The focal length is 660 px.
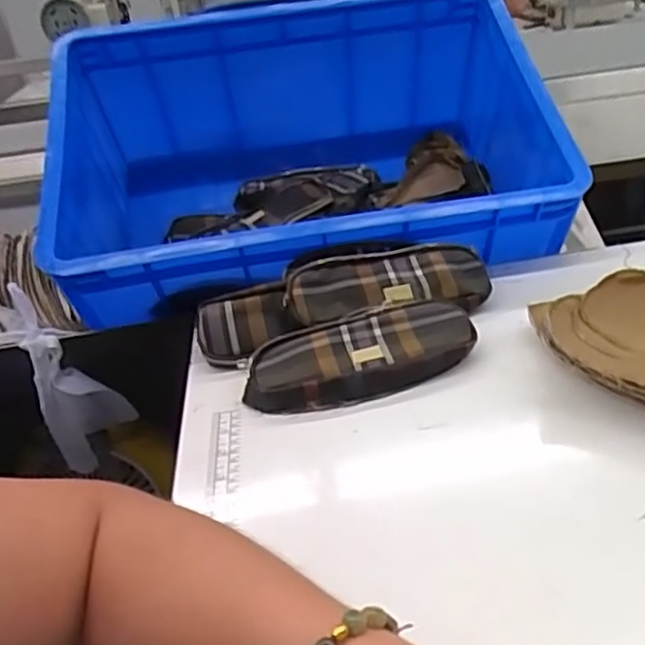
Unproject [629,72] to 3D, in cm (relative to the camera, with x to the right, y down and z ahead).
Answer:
(46.8, -38.0, 100.8)

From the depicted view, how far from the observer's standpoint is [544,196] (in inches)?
24.09

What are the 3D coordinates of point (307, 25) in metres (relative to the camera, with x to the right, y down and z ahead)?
(-0.016, -0.345, 0.793)

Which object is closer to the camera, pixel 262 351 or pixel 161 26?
pixel 262 351

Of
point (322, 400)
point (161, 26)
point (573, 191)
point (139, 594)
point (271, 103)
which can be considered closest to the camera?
point (139, 594)

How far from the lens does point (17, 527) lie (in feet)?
1.022

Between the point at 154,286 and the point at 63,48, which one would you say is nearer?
the point at 154,286

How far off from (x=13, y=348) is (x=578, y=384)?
516mm

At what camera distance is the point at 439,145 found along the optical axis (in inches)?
34.89

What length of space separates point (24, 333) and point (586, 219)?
0.668 metres

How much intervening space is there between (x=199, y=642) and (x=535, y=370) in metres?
0.332

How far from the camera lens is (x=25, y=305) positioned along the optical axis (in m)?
0.681

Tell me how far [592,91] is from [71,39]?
28.80 inches

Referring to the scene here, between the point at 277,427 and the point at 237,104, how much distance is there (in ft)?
1.740

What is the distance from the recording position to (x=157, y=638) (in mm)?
292

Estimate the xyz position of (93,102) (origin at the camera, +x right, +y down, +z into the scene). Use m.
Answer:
(-0.271, -0.260, 0.818)

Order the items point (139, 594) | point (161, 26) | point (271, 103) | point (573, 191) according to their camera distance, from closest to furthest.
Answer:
point (139, 594), point (573, 191), point (161, 26), point (271, 103)

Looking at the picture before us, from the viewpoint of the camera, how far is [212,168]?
3.087ft

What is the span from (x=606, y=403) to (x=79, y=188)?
58.6 centimetres

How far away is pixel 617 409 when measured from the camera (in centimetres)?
46.7

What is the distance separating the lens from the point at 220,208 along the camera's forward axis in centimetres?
89.3

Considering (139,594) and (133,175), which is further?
(133,175)

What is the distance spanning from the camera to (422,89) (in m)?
0.907
